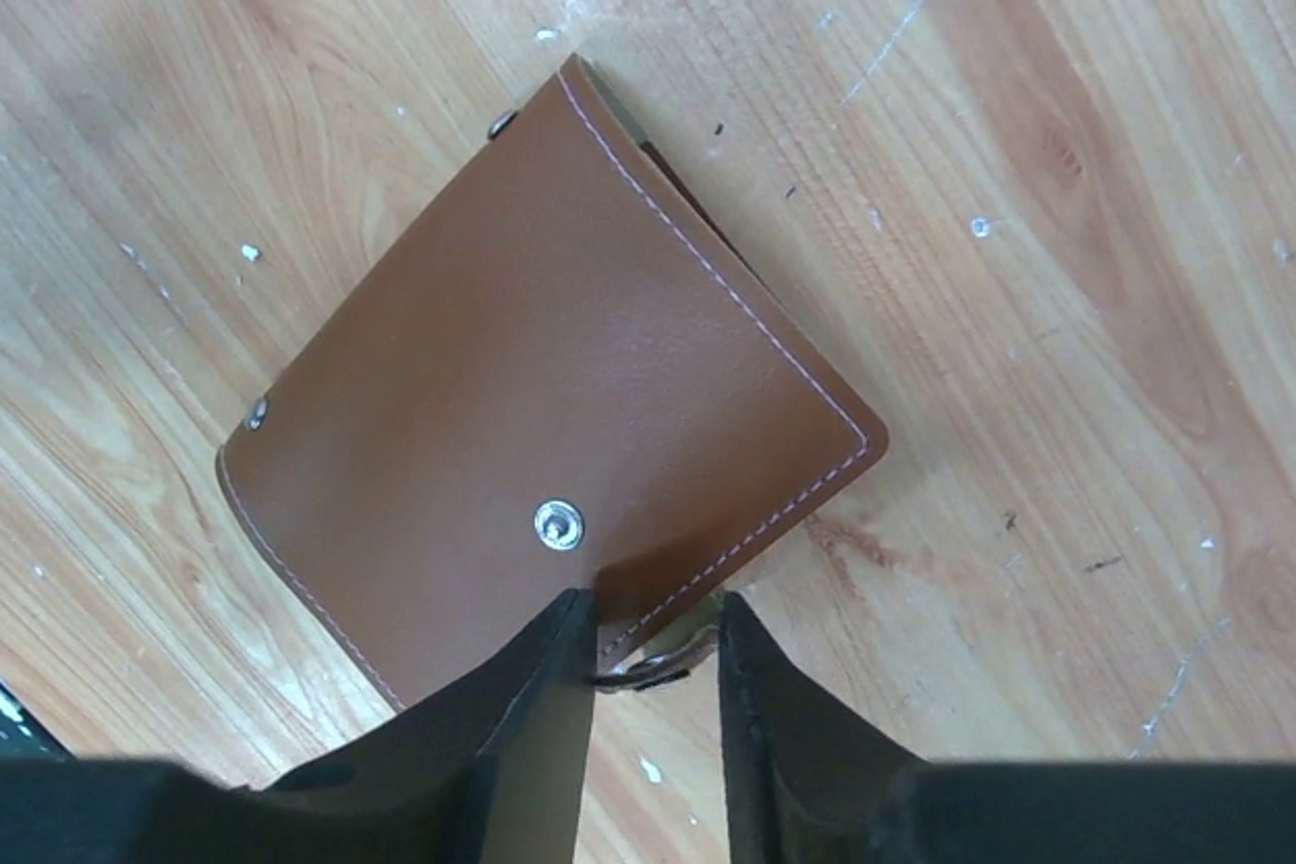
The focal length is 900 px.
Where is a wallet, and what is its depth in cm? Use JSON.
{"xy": [556, 419], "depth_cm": 14.6}
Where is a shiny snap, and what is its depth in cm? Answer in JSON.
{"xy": [556, 516], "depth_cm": 15.0}
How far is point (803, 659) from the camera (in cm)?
18.0
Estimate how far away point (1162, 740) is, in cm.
17.3
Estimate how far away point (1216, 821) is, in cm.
3.2
